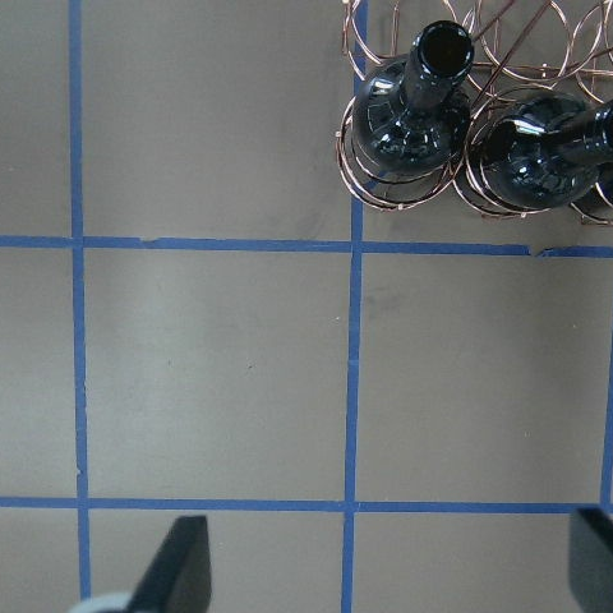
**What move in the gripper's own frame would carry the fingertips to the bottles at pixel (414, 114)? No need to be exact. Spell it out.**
Right three centimetres, up fifteen centimetres, forward eighteen centimetres

